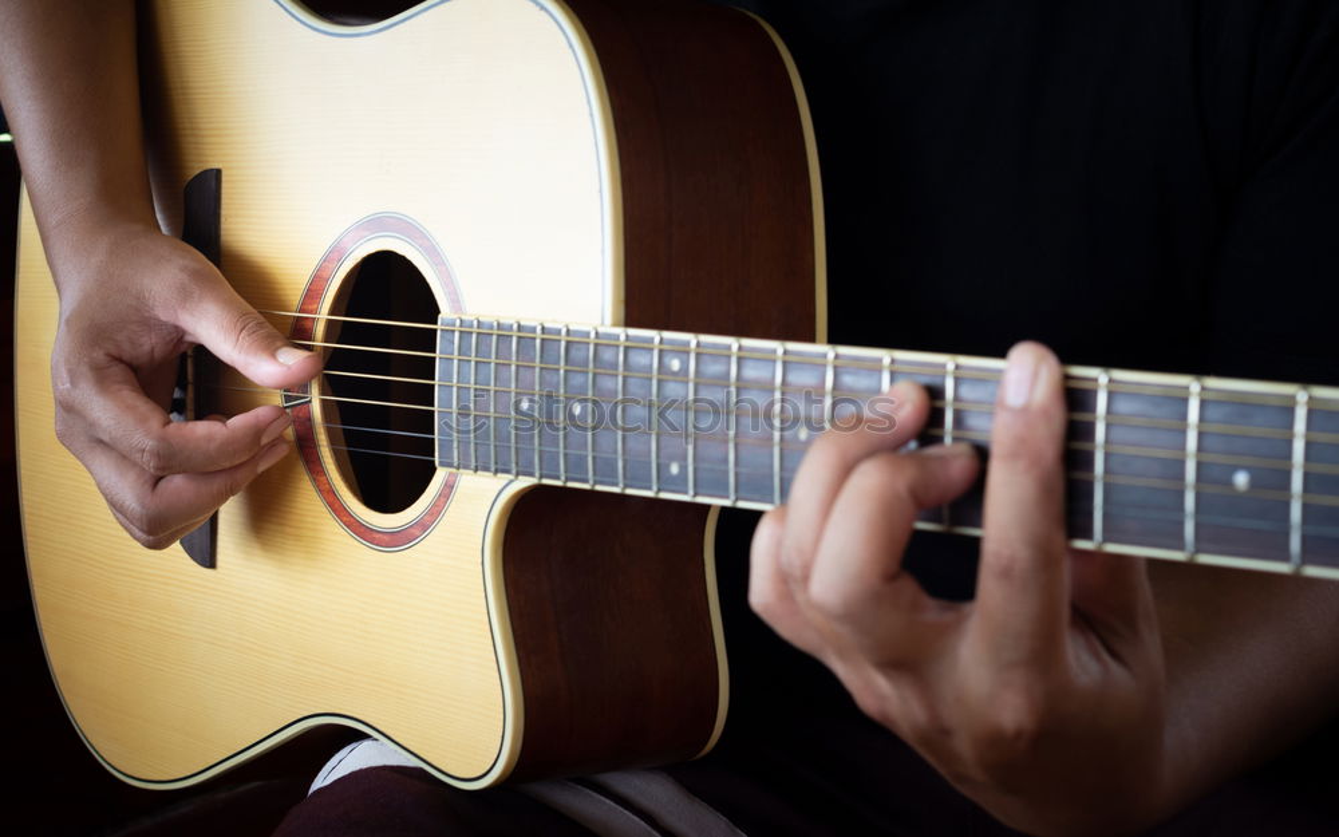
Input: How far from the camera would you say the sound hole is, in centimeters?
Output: 59.4 centimeters
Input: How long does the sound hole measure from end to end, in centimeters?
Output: 11.0 centimeters
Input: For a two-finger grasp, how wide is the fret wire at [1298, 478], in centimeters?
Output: 0.3 centimeters
